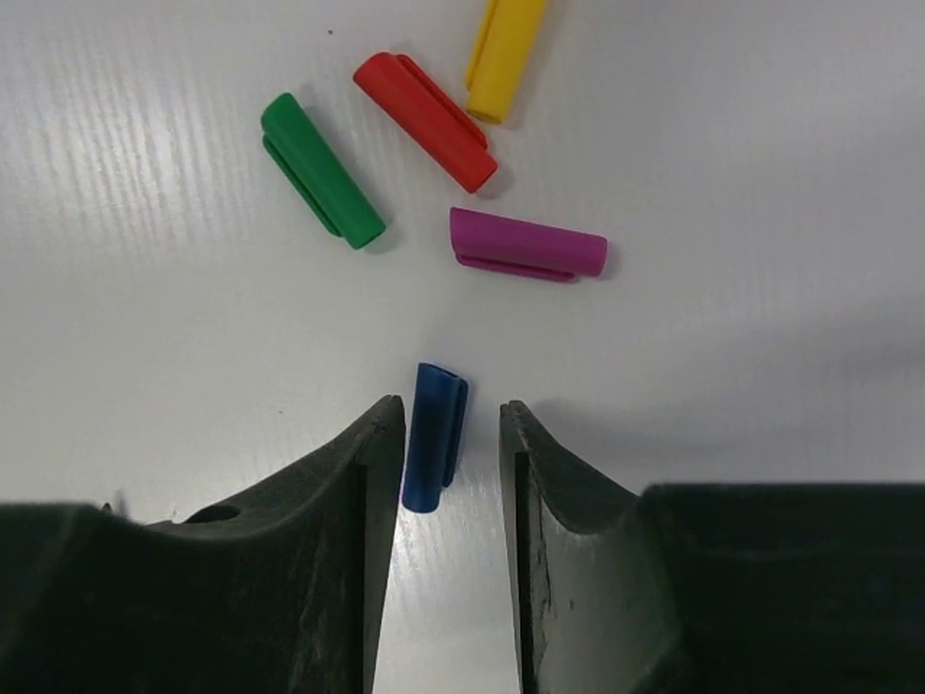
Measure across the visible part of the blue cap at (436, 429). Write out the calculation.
Real size ≈ 4.1 cm
Edges: (426, 512), (444, 370)
Apparent size = √((444 − 426)² + (512 − 370)²) = 143 px
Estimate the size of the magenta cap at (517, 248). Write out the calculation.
Real size ≈ 4.0 cm
Edges: (451, 235), (604, 265)
Apparent size = √((604 − 451)² + (265 − 235)²) = 156 px
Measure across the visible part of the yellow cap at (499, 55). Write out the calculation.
Real size ≈ 1.4 cm
Edges: (475, 47), (525, 64)
Apparent size = √((525 − 475)² + (64 − 47)²) = 53 px
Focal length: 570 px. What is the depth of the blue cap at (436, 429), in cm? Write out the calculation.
Distance from the camera = focal length × real size / apparent size = 570 × 4.1 / 143 = 16.3 cm
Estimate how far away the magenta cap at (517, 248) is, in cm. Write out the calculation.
Distance from the camera = focal length × real size / apparent size = 570 × 4.0 / 156 = 14.6 cm
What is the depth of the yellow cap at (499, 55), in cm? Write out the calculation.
Distance from the camera = focal length × real size / apparent size = 570 × 1.4 / 53 = 15.1 cm
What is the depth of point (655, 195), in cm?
15.3
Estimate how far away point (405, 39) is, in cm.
14.8
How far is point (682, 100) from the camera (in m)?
0.150
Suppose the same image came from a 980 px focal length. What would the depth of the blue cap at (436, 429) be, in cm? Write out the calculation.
Distance from the camera = focal length × real size / apparent size = 980 × 4.1 / 143 = 28.1 cm
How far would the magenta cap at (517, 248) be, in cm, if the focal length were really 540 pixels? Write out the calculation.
Distance from the camera = focal length × real size / apparent size = 540 × 4.0 / 156 = 13.8 cm
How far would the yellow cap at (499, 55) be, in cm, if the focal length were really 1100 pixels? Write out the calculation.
Distance from the camera = focal length × real size / apparent size = 1100 × 1.4 / 53 = 29.1 cm
